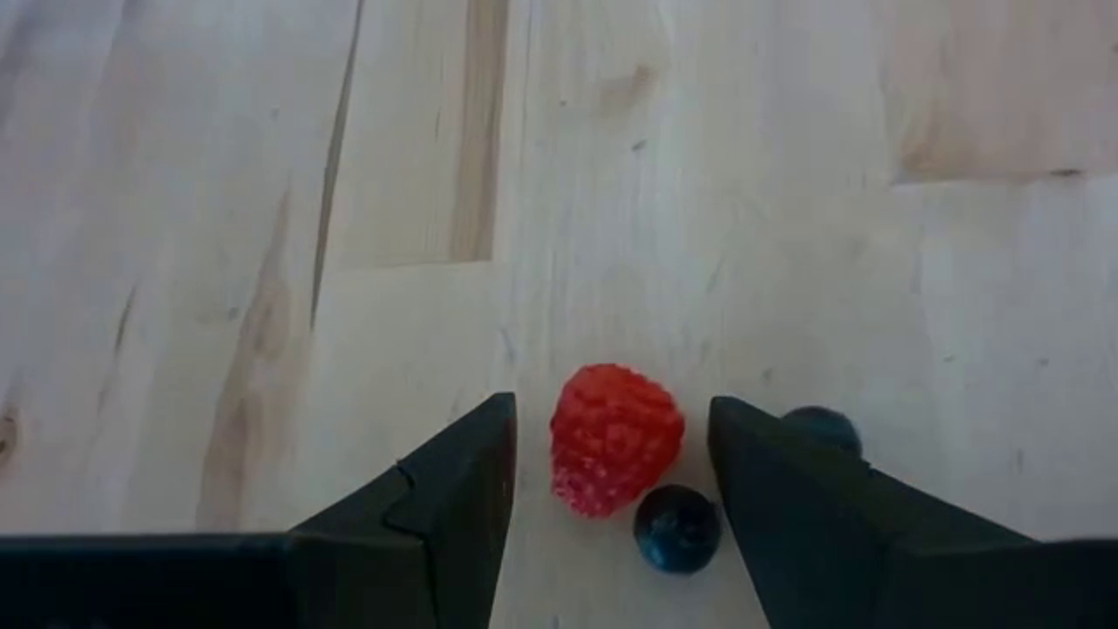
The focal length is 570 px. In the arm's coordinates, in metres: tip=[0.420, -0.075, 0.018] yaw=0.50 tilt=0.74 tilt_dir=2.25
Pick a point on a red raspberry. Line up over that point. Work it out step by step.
Red raspberry: pixel (615, 435)
Going straight down, the gripper lands at: (616, 419)
Offset right in the picture ≈ 0.001 m
Offset up in the picture ≈ -0.005 m
Picture right, in the arm's axes = (cos(yaw), sin(yaw)) = (cos(0.50), sin(0.50)) = (0.878, 0.479)
Picture up, in the arm's axes = (-sin(yaw), cos(yaw)) = (-0.479, 0.878)
Move = offset right × picture right + offset up × picture up = 0.001 × (0.878, 0.479) + (-0.005) × (-0.479, 0.878) = (0.003, -0.004) m
New position = tip + move = (0.420, -0.075) + (0.003, -0.004) = (0.423, -0.079) m
Length of the move = √(0.003² + (-0.004)²) = 0.005 m
Lined up to begin with (within 0.02 m)? 0.005 < 0.02, so yes
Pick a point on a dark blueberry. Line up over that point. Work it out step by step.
Dark blueberry: pixel (675, 528)
Going straight down, the gripper lands at: (616, 419)
Offset right in the picture ≈ 0.010 m
Offset up in the picture ≈ -0.020 m
Picture right, in the arm's axes = (cos(yaw), sin(yaw)) = (cos(0.50), sin(0.50)) = (0.878, 0.479)
Picture up, in the arm's axes = (-sin(yaw), cos(yaw)) = (-0.479, 0.878)
Move = offset right × picture right + offset up × picture up = 0.010 × (0.878, 0.479) + (-0.020) × (-0.479, 0.878) = (0.018, -0.013) m
New position = tip + move = (0.420, -0.075) + (0.018, -0.013) = (0.438, -0.088) m
Length of the move = √(0.018² + (-0.013)²) = 0.022 m
Lined up to begin with (within 0.02 m)? 0.022 ≥ 0.02, so no
